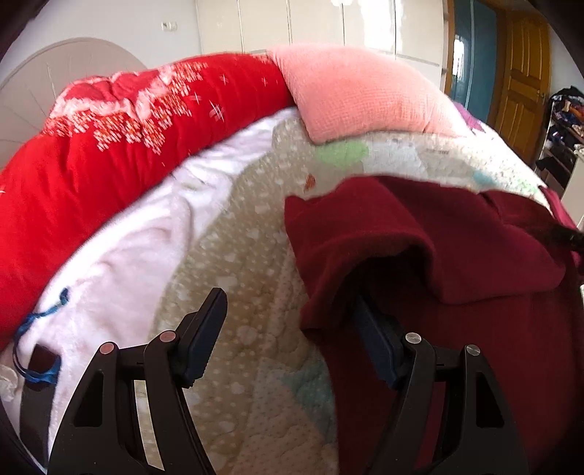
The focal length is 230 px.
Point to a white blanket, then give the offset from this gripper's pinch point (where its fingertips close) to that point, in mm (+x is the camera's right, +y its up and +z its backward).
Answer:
(120, 256), offset (-197, 15, -80)

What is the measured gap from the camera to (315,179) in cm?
27.6

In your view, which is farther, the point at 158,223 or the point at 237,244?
the point at 158,223

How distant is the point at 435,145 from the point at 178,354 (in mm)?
481

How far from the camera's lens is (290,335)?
146 millimetres

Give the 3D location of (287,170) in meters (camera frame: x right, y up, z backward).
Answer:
(-0.002, 0.091, -0.292)

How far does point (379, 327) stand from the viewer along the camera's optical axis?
8.2 cm

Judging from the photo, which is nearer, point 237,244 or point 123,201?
point 237,244

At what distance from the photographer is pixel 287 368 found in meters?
0.130

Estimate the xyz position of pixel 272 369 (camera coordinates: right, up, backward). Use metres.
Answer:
(-0.011, -0.085, -0.129)

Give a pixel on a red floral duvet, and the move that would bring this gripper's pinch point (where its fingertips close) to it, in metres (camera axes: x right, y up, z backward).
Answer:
(110,154), offset (-0.214, 0.137, -0.061)

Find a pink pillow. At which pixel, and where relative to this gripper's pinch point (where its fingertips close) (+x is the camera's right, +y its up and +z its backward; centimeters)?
[358, 95], offset (11.4, 27.2, -17.4)

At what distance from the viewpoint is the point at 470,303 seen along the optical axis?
0.443 feet

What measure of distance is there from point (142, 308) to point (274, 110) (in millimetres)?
485

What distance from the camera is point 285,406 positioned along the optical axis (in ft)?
0.363

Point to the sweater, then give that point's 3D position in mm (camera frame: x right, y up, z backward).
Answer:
(456, 249), at (154, -9, -165)

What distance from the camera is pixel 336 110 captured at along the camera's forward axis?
12.22 inches

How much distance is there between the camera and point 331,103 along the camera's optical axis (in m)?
0.310

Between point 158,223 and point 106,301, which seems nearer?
point 106,301

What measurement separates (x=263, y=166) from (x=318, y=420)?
29.3cm

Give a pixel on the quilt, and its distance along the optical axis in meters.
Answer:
[248, 256], 0.195 meters

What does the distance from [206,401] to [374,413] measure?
0.104 m
